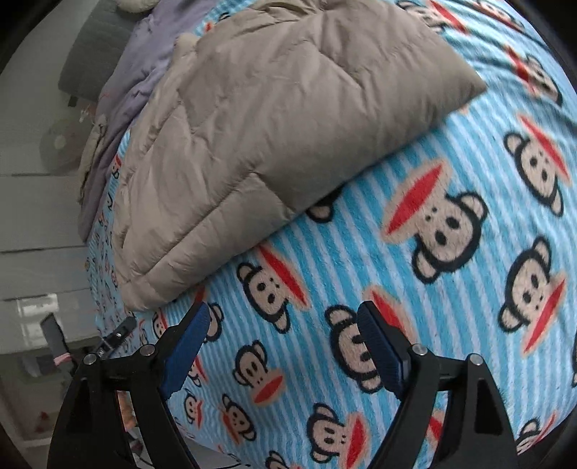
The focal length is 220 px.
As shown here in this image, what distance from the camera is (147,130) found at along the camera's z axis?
0.20m

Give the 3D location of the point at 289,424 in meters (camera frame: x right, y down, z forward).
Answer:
(0.007, 0.197, 0.190)

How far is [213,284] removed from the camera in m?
0.27

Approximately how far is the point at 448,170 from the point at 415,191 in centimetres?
3.2

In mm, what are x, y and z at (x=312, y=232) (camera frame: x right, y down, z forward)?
(25, -12, 186)

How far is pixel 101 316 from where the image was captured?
702mm

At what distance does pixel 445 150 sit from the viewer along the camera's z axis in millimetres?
120

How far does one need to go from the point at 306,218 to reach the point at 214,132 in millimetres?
103

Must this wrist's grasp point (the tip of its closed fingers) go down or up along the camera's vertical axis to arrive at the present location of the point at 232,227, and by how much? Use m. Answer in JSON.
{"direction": "up", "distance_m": 0.051}

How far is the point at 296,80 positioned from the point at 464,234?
0.498 ft

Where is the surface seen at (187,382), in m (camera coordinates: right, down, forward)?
(-0.171, 0.241, 0.319)

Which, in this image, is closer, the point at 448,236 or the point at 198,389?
the point at 448,236

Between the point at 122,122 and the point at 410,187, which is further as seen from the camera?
the point at 122,122

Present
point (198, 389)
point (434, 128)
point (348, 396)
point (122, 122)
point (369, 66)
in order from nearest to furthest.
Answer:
point (369, 66)
point (434, 128)
point (348, 396)
point (198, 389)
point (122, 122)

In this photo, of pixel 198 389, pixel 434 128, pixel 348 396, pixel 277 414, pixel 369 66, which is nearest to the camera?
pixel 369 66

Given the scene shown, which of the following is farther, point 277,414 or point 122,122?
point 122,122

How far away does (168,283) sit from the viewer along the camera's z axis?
226 mm

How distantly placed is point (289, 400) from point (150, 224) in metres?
0.23

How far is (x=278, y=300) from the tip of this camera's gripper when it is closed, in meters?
0.08

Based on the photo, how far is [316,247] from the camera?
0.609 ft

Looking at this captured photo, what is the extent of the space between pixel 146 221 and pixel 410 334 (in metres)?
0.26

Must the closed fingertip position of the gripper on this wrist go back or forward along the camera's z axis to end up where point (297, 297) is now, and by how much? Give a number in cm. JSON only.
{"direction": "forward", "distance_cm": 6.8}

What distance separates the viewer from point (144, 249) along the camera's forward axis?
0.21 meters

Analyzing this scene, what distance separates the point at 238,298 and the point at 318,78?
0.22 meters

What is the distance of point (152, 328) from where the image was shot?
0.38 meters

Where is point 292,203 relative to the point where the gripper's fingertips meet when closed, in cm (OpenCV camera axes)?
(0.5, -6.5, 1.6)

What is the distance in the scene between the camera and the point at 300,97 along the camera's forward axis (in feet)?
0.35
